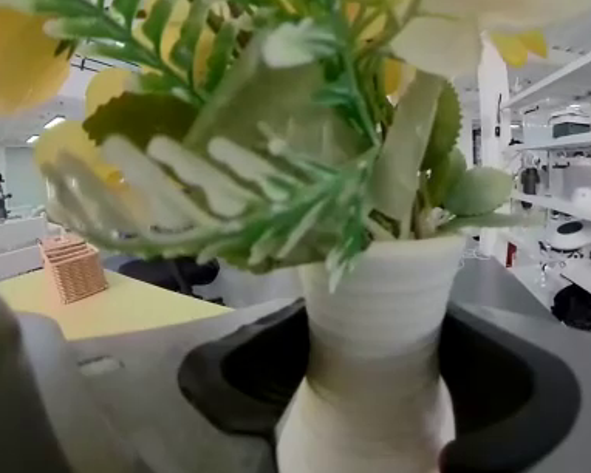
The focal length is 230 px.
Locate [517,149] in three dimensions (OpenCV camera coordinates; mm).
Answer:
(1833, -686, 1289)

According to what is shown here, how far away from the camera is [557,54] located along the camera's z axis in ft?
3.788

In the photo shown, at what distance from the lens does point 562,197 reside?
0.876 metres

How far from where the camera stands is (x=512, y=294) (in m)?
1.325

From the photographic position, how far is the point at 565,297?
890 mm

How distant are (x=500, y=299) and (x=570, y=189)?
0.960m

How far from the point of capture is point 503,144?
1.506m

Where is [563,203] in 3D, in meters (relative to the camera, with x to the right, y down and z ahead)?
(1.640, -0.124, 0.839)

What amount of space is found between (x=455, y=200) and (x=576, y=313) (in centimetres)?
186.4

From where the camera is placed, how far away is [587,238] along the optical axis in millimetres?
716

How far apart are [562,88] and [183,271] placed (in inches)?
106.67

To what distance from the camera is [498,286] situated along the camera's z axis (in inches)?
57.94

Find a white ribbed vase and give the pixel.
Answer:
(368, 402)

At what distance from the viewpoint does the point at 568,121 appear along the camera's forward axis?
0.628 m

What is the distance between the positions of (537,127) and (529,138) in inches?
5.90
